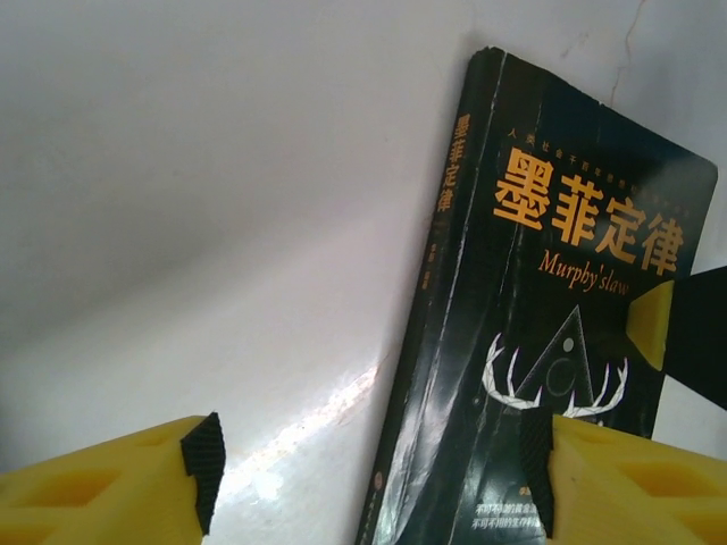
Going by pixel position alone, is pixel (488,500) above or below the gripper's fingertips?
below
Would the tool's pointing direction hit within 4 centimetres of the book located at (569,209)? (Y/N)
N
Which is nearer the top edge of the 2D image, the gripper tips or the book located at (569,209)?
the book located at (569,209)
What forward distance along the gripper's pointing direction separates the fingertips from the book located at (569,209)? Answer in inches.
4.3 inches
